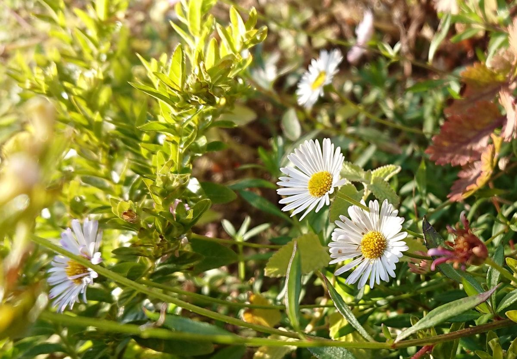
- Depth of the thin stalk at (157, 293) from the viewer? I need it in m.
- 0.182 m
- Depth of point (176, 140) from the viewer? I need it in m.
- 0.224 m
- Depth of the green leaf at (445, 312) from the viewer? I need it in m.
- 0.184 m
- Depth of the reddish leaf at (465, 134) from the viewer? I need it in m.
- 0.245 m
